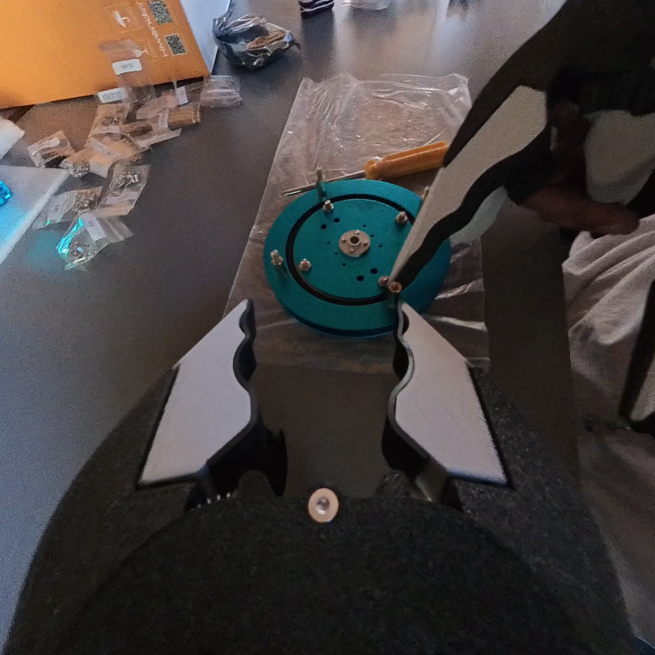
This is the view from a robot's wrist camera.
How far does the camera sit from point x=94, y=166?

10.4 inches

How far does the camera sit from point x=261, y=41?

12.3 inches

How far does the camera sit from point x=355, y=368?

6.8 inches

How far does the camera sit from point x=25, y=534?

6.0 inches

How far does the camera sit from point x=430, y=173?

9.1 inches

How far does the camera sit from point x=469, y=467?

2.4 inches

